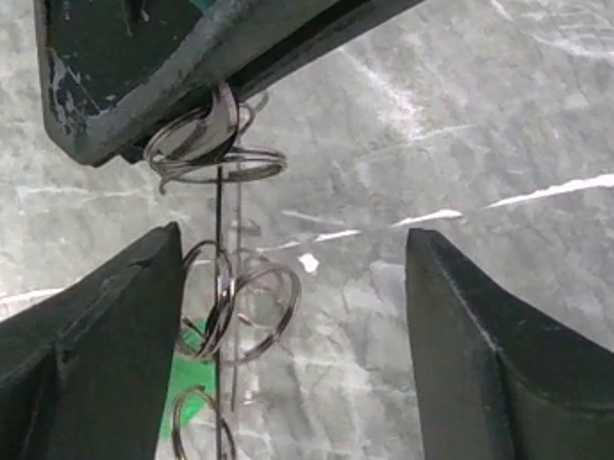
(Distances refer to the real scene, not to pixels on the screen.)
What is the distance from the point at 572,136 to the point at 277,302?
0.142 metres

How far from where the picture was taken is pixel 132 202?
11.89 inches

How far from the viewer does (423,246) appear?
130 mm

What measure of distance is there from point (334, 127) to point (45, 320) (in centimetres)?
22.8

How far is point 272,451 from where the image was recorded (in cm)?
27.4

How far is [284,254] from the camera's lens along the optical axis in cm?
29.8

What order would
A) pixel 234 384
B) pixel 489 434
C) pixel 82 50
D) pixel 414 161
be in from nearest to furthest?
1. pixel 489 434
2. pixel 82 50
3. pixel 234 384
4. pixel 414 161

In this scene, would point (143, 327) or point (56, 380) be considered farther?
point (143, 327)

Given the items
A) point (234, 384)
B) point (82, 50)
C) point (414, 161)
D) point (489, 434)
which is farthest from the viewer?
point (414, 161)

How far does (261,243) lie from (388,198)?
0.053m

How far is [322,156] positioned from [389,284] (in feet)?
0.193

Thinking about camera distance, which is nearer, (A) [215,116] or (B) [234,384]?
(A) [215,116]

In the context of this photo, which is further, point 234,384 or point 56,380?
point 234,384

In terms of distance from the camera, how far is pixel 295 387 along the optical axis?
28.1 centimetres

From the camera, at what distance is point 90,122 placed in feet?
0.402

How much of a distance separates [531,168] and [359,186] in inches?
2.82

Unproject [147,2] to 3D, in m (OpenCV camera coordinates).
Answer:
(-0.021, -0.031, 0.102)

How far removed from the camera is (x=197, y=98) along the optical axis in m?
0.111

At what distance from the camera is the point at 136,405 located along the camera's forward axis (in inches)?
4.69

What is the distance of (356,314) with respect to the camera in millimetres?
291

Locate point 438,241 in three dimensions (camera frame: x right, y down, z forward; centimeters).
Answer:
(2.3, 0.2, 13.5)

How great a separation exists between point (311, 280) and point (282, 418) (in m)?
0.050

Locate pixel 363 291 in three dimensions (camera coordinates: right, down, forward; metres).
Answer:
(0.021, 0.023, 0.294)
